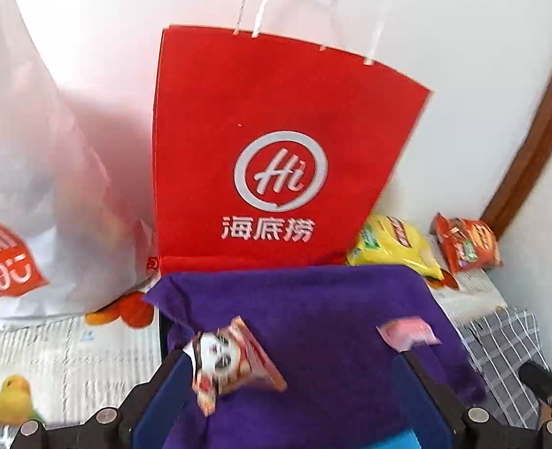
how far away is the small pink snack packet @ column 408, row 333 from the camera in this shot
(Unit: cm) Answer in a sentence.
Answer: Relative to the camera, the small pink snack packet @ column 408, row 333 sits at a depth of 30.8 cm.
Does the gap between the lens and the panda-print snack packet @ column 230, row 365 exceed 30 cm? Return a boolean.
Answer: false
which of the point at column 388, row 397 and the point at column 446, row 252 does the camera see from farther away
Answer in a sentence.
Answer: In this photo, of the point at column 388, row 397 and the point at column 446, row 252, the more distant one is the point at column 446, row 252.
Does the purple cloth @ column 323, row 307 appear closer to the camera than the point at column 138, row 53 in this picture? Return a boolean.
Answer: false
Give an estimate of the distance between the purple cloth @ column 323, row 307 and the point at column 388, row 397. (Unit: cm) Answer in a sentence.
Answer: Taking depth into account, the purple cloth @ column 323, row 307 and the point at column 388, row 397 are 13.2 cm apart.
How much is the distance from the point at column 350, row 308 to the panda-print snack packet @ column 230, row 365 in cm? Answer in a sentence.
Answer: Going straight from the point at column 350, row 308 to the panda-print snack packet @ column 230, row 365 covers 19.0 cm.
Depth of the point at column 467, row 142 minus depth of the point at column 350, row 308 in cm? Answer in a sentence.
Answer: The front-to-back separation from the point at column 350, row 308 back to the point at column 467, row 142 is 10.9 cm.
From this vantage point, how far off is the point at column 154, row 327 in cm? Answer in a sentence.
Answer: The estimated depth of the point at column 154, row 327 from the camera is 28.1 cm.
